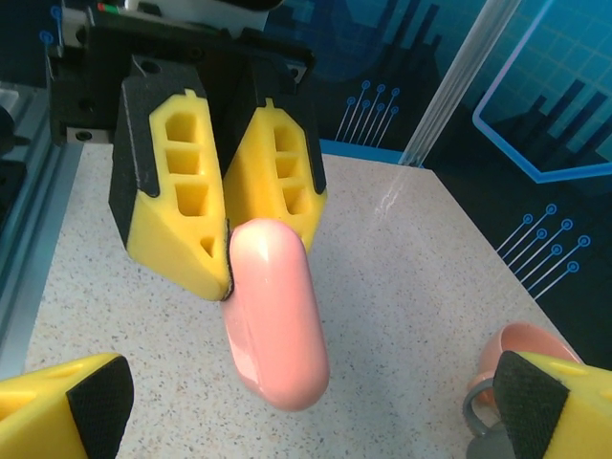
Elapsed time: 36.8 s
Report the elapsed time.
36.8 s

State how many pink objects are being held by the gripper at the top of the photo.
One

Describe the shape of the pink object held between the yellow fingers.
It is elongated with rounded ends, like a capsule.

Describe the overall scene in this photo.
A robot gripper with yellow and black fingers holds a smooth pink object above a pale, speckled tabletop. A pink cup and a grey item sit near the right side, partly hidden by another yellow and black finger. Behind the table are dark blue panels printed with circuit-like lines and skyline shapes.

How far back from the lens is the spot at (129, 426), in cm?
Maybe 31.0 centimetres.

Could you check which is nearer to the camera, the point at (277, 324) or the spot at (491, 299)?
The point at (277, 324), it seems.

